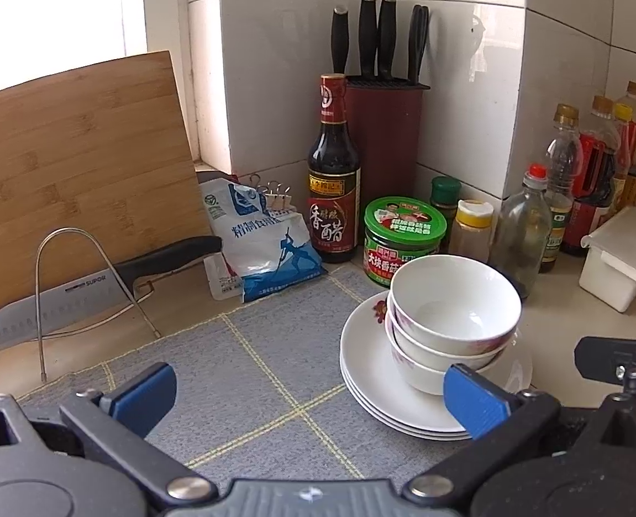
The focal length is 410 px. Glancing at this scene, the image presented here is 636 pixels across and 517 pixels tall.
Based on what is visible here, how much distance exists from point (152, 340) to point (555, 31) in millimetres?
646

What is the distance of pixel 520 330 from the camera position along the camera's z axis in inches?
17.47

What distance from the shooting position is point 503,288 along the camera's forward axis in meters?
0.33

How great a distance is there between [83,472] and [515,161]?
0.54 metres

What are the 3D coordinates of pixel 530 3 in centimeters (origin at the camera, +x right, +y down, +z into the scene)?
(25.2, -30.2, 37.1)

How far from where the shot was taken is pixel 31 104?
330 millimetres

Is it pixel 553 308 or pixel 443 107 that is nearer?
pixel 553 308

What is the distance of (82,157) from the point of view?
376 millimetres

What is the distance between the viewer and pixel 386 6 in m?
0.49

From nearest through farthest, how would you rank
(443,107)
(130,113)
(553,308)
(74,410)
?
1. (74,410)
2. (130,113)
3. (553,308)
4. (443,107)

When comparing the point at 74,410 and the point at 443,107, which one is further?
the point at 443,107

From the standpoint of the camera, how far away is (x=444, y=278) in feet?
1.19

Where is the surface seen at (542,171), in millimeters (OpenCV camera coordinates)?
(253, -100, 410)

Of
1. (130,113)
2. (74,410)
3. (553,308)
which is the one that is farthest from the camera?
(553,308)

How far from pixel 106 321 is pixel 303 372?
9.89 inches

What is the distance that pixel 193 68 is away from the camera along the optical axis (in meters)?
0.53

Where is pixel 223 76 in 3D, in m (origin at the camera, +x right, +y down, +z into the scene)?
(-0.117, -0.228, 0.473)

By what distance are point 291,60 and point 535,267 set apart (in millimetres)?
419

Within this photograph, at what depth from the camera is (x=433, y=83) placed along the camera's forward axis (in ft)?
1.73

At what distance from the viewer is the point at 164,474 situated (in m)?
0.06

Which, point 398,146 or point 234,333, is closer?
point 234,333

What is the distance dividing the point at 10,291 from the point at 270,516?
1.391 feet
